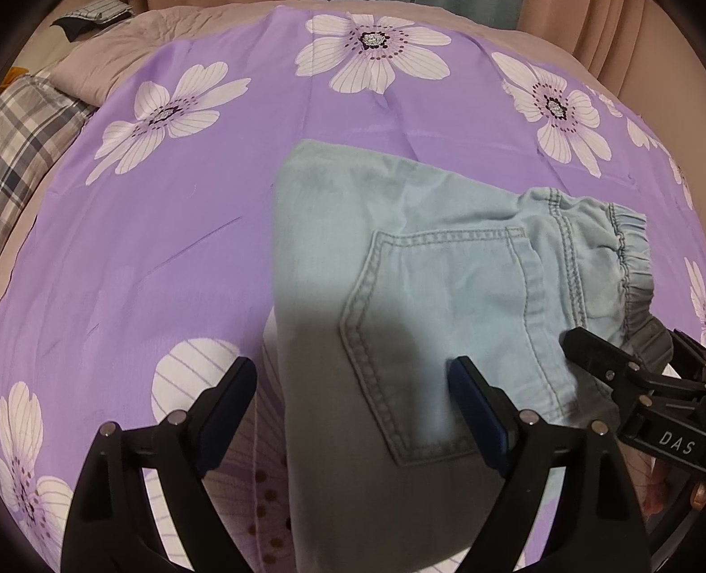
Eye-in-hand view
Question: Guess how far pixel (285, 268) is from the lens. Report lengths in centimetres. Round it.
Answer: Roughly 10 cm from the viewpoint.

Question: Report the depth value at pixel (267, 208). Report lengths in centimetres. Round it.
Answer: Approximately 18 cm.

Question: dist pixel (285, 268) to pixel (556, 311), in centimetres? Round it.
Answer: About 14 cm, straight-line.

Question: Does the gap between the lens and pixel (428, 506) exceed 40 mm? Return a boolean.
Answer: True

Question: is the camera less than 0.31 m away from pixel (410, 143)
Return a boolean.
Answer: True

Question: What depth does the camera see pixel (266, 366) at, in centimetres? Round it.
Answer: Somewhere near 13 cm.

